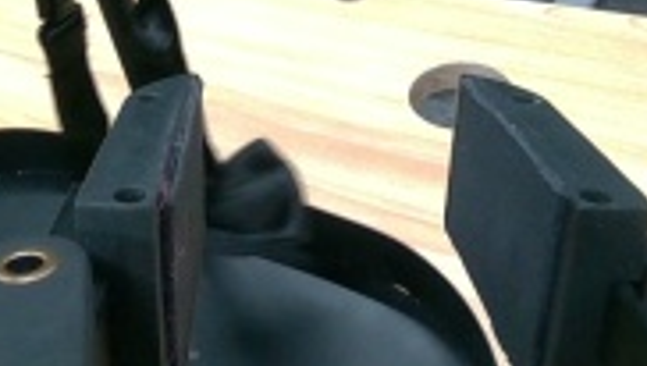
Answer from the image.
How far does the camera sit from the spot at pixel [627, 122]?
354 millimeters
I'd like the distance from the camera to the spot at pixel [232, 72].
412 millimeters
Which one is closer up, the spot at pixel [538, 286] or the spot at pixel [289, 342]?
the spot at pixel [538, 286]
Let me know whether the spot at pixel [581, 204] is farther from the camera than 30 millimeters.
yes
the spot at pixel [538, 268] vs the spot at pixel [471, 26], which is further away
the spot at pixel [471, 26]
